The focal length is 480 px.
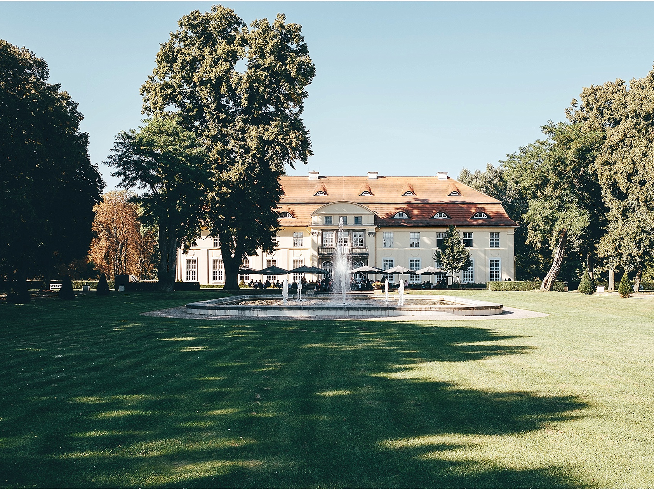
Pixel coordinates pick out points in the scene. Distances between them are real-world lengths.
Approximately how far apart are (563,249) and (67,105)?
46.0 metres

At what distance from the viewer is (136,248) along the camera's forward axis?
6488cm

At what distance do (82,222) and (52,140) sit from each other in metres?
9.35

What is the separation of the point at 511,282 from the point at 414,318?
107 ft

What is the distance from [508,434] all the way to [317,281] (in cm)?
4826

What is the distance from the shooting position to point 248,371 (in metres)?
9.41

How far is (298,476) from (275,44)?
123 ft

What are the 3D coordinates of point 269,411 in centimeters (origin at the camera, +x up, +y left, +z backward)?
(-239, 83, -692)

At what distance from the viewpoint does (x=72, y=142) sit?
29023mm

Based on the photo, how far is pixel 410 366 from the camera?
33.0 ft

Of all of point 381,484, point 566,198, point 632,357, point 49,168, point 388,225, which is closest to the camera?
point 381,484

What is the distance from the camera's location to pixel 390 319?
64.5 ft

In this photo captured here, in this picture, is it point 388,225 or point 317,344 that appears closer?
point 317,344

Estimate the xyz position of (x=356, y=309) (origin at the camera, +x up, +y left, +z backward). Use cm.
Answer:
(-284, -131, -2102)

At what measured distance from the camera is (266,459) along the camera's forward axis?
533cm

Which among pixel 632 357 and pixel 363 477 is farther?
pixel 632 357

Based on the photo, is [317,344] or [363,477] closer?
[363,477]

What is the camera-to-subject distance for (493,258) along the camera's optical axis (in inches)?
2257

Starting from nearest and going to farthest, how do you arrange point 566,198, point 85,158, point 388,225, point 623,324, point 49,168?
point 623,324 → point 49,168 → point 85,158 → point 566,198 → point 388,225

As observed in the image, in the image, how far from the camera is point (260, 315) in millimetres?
20402

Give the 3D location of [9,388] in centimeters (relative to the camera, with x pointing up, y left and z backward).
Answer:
(-236, 522, -806)

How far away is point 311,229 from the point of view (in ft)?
188

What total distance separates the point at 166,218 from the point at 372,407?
31456 mm
